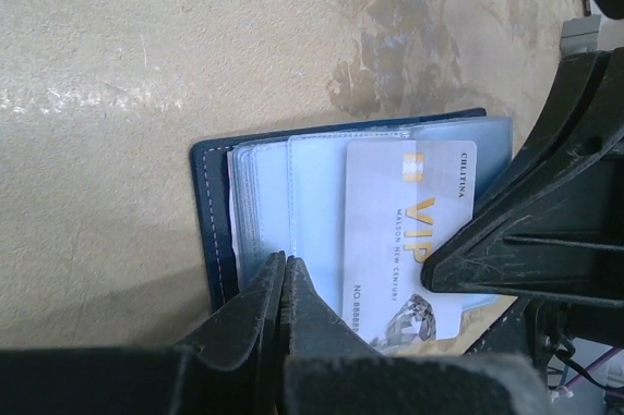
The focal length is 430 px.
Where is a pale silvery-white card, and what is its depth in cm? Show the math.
Position in the image: (408, 192)
Edge pixels: (405, 345), (411, 140)
Size in pixels = √((411 - 405)² + (345 - 140)²) = 205 px
Physical size ≈ 8.6 cm
Distance = focal length · physical size / size in pixels = 430 · 8.6 / 205 = 18.0 cm
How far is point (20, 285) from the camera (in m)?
0.105
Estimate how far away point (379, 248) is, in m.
0.168
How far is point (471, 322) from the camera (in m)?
0.305
